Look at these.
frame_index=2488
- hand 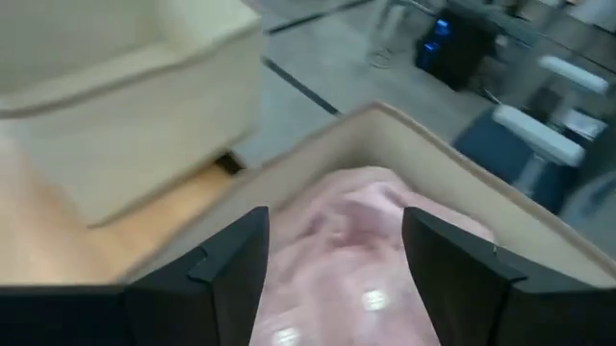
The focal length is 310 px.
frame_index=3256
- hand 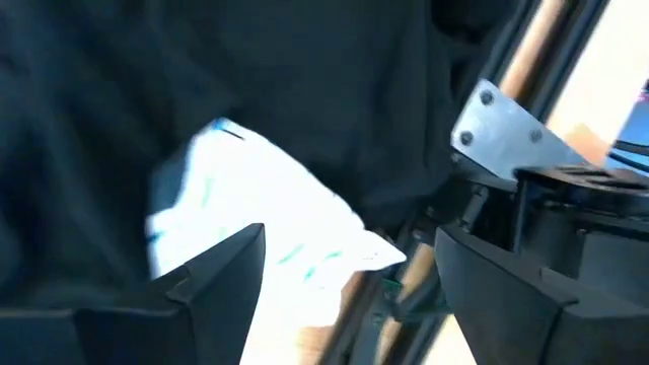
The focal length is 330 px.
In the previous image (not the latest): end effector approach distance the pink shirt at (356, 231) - 14.4 cm
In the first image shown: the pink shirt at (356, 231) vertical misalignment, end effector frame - 8.9 cm down
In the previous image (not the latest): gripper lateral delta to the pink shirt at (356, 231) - 3.2 cm to the right
